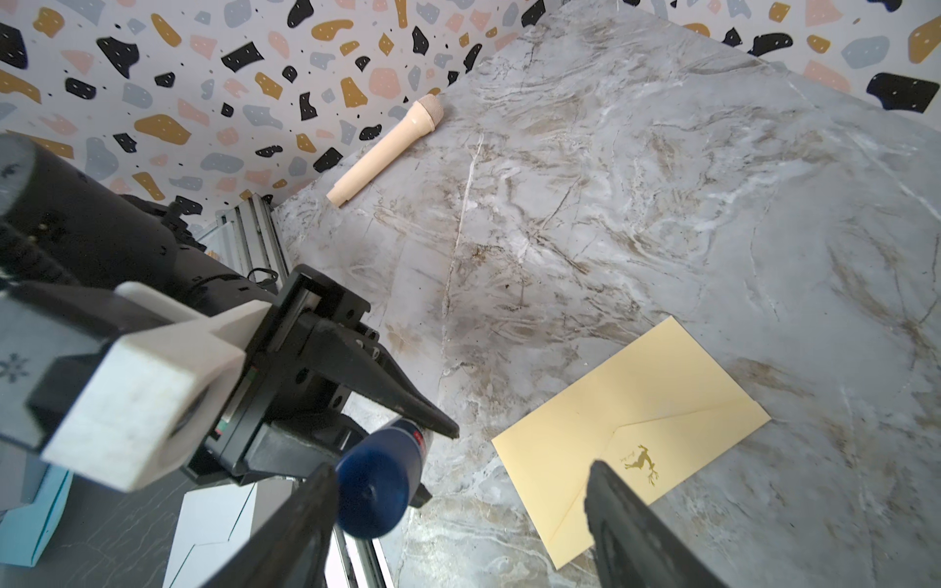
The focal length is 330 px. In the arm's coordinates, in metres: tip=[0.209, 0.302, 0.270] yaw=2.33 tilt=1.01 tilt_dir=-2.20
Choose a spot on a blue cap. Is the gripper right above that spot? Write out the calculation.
Blue cap: at (378, 483)
Spot straight below the gripper: (533, 486)
Offset right in the image ≈ -0.025 m
Offset up in the image ≈ -0.001 m
Image right, in the arm's axes = (cos(yaw), sin(yaw)) = (cos(2.33), sin(2.33)) = (-0.688, 0.725)
Image up, in the arm's axes = (-sin(yaw), cos(yaw)) = (-0.725, -0.688)
Move = offset right × image right + offset up × image up = -0.025 × (-0.688, 0.725) + (-0.001) × (-0.725, -0.688) = (0.018, -0.017) m
Target = tip + move = (0.209, 0.302) + (0.018, -0.017) = (0.227, 0.285) m
Length of the move = √(0.018² + (-0.017)²) = 0.025 m
Lined up (within 0.02 m)? 0.025 ≥ 0.02, so no
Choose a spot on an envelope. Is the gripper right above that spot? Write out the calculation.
Envelope: at (661, 406)
Spot straight below the gripper: (533, 486)
Offset right in the image ≈ 0.124 m
Offset up in the image ≈ 0.060 m
Image right, in the arm's axes = (cos(yaw), sin(yaw)) = (cos(2.33), sin(2.33)) = (-0.688, 0.725)
Image up, in the arm's axes = (-sin(yaw), cos(yaw)) = (-0.725, -0.688)
Move = offset right × image right + offset up × image up = 0.124 × (-0.688, 0.725) + 0.060 × (-0.725, -0.688) = (-0.129, 0.049) m
Target = tip + move = (0.209, 0.302) + (-0.129, 0.049) = (0.080, 0.351) m
Length of the move = √((-0.129)² + 0.049²) = 0.138 m
Lined up (within 0.02 m)? 0.138 ≥ 0.02, so no
